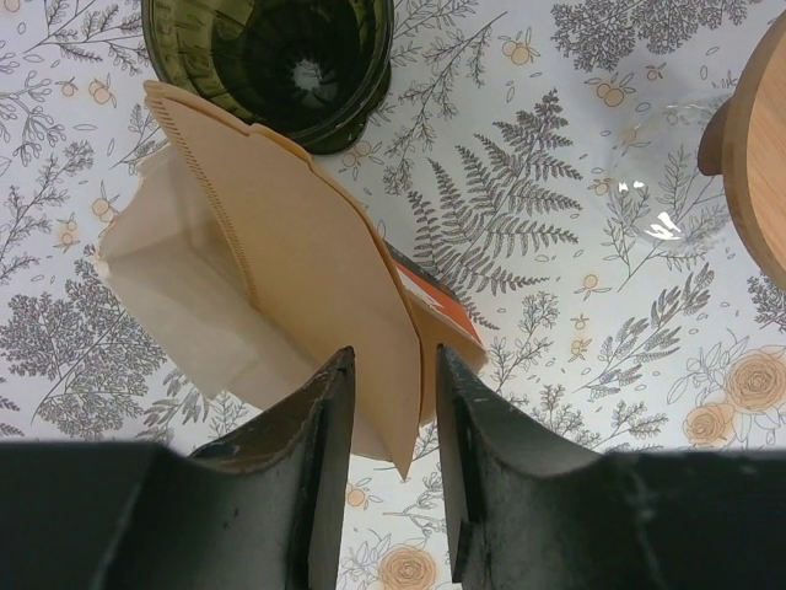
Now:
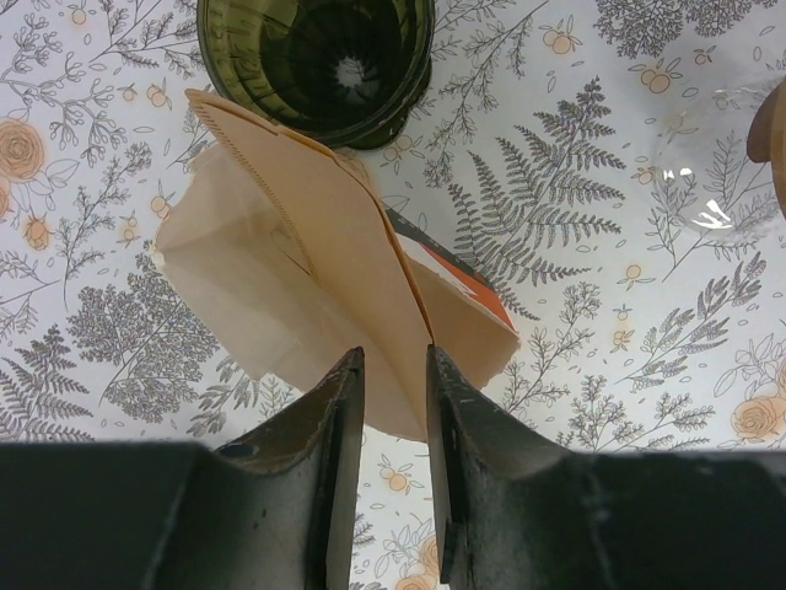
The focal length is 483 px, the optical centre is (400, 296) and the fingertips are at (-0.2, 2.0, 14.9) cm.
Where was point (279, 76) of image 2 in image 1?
[232, 76]
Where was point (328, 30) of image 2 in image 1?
[284, 30]
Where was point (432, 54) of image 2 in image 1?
[392, 60]
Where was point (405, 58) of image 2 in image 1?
[364, 62]
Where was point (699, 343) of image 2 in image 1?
[653, 352]
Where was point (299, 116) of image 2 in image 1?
[252, 117]
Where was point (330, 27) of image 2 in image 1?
[287, 28]
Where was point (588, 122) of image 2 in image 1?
[546, 132]
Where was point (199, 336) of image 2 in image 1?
[145, 347]
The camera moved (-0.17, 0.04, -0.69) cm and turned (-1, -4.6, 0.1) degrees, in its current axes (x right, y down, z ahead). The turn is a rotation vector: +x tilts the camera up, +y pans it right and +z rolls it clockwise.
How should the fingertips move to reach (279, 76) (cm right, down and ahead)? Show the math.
Same point in image 1: (232, 76)
Lens distortion: small
Without the rotation = (232, 76) rotated by (1, 4.6, -0.1) degrees = (273, 71)
Parallax in x = 273 − 279 = -6 px, too small to triangulate
Depth by eye ≈ 25.1 cm
Right of the camera = (x − centre x) × depth ÷ focal length = (279 − 400) × 25.1 ÷ 483 = -6.3 cm
Down from the camera = (y − centre y) × depth ÷ focal length = (76 − 296) × 25.1 ÷ 483 = -11.4 cm
Offset = (right, down, depth) − fingertips = (-6.3, -11.4, 25.1) − (-0.2, 2.0, 14.9) = (-6.1, -13.4, 10.2) cm
Would closing now pinch that exact spot? no
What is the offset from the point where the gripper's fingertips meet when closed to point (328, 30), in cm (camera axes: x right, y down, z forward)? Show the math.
Same point in image 1: (284, 30)
Lens distortion: small
Without the rotation = (284, 30) rotated by (1, 4.6, -0.1) degrees = (323, 23)
Parallax in y = 23 − 30 = -7 px, too small to triangulate
Depth by eye ≈ 26.4 cm
Right of the camera ≈ -4.0 cm
Down from the camera ≈ -14.7 cm
Offset = (right, down, depth) − fingertips = (-4.0, -14.7, 26.4) − (-0.2, 2.0, 14.9) = (-3.8, -16.7, 11.5) cm
Would closing now pinch that exact spot? no
